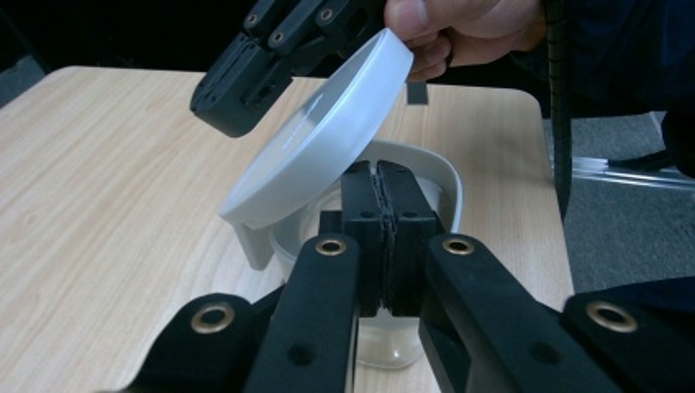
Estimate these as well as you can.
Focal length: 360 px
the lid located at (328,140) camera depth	3.6 inches.
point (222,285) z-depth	9.7 inches.
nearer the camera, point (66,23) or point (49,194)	Point (49,194).
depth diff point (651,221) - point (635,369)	38.6 inches.
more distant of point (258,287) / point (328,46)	Point (258,287).
